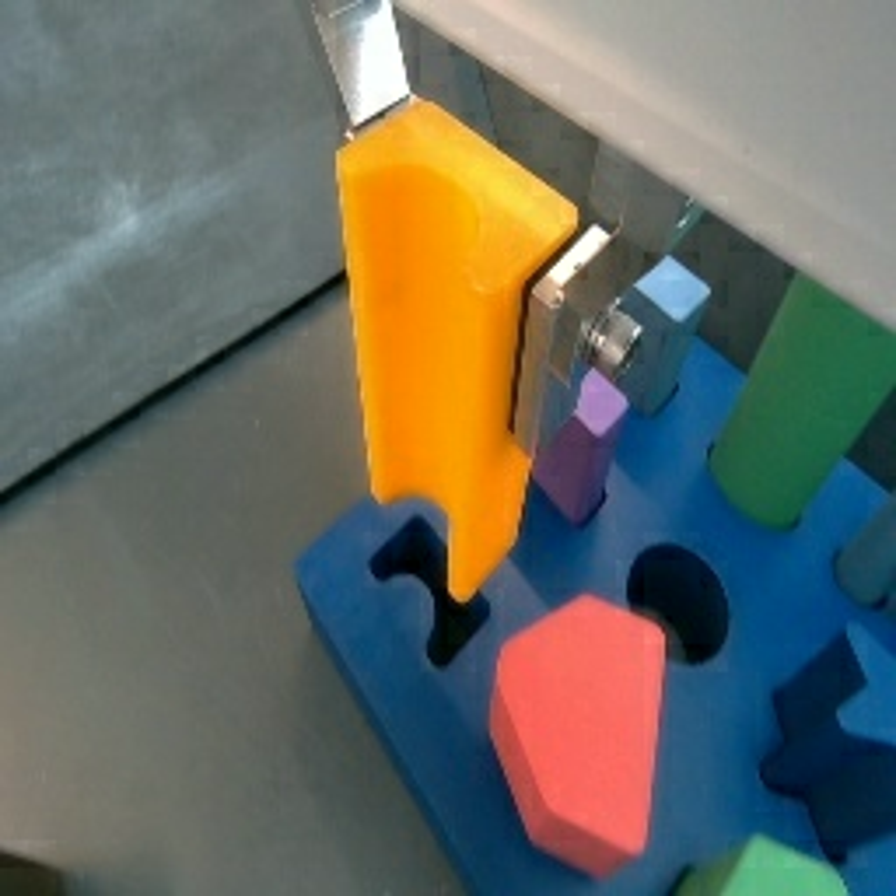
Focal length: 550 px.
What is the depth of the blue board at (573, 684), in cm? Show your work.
Actual size ≈ 19.9 cm
Endpoints: (401, 767), (831, 563)
Size in pixels = √((831 − 401)² + (767 − 563)²) = 476 px
Distance from the camera = focal length × actual size / size in pixels = 550 × 19.9 / 476 = 23.0 cm
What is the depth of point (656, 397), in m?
0.273
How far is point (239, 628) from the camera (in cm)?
28.4
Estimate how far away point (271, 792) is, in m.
0.248
